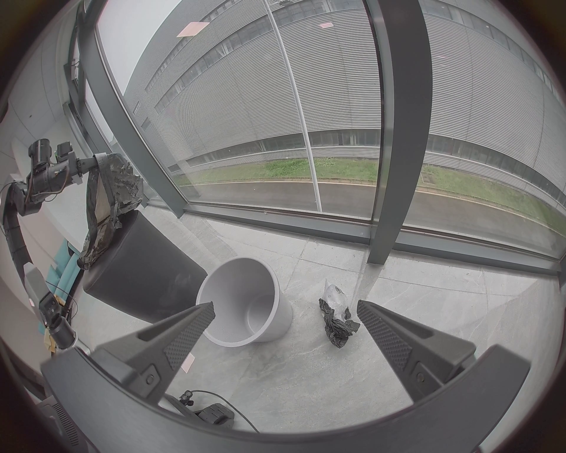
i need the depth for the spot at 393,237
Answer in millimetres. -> 369 mm, roughly.
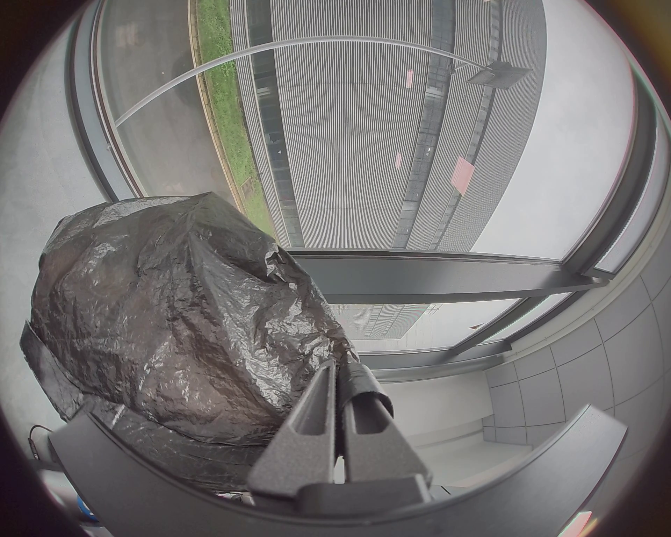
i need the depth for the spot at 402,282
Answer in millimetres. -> 586 mm, roughly.
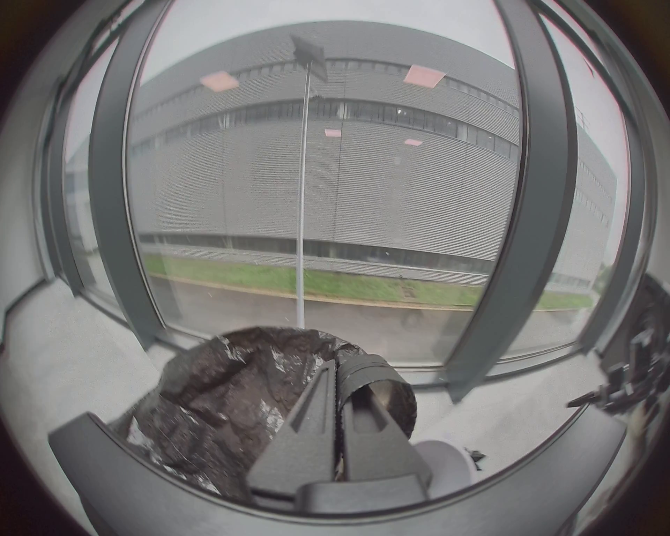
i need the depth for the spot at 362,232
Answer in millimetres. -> 485 mm, roughly.
